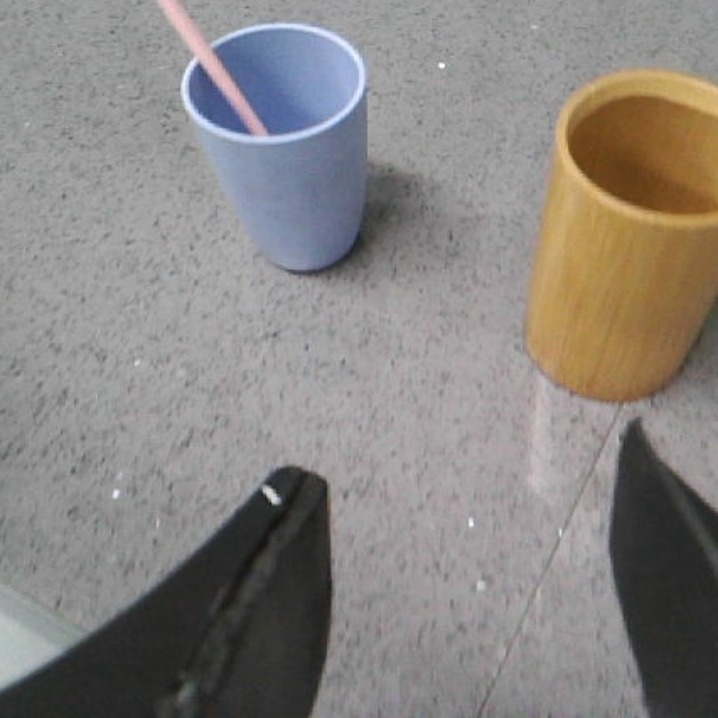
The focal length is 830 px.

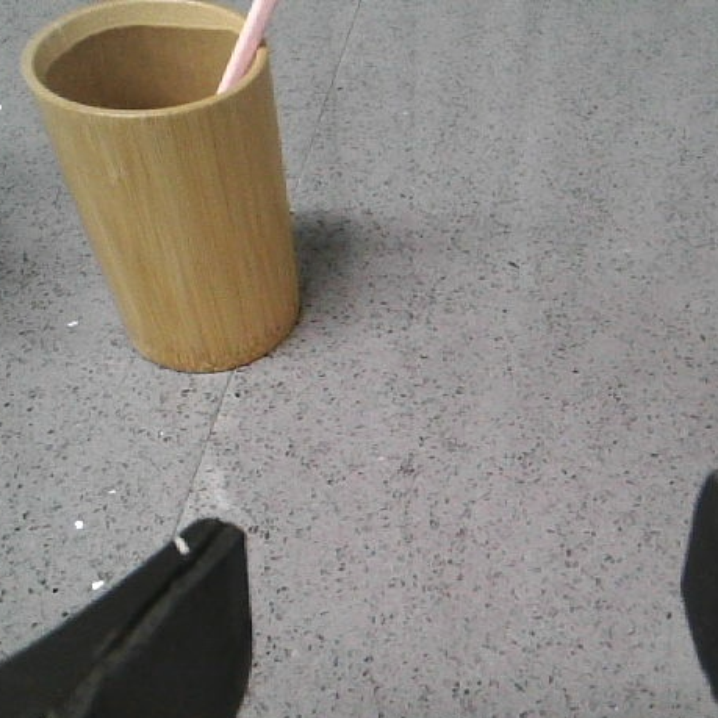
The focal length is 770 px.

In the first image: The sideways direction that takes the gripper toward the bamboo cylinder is right.
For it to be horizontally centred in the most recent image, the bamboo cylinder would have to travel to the right.
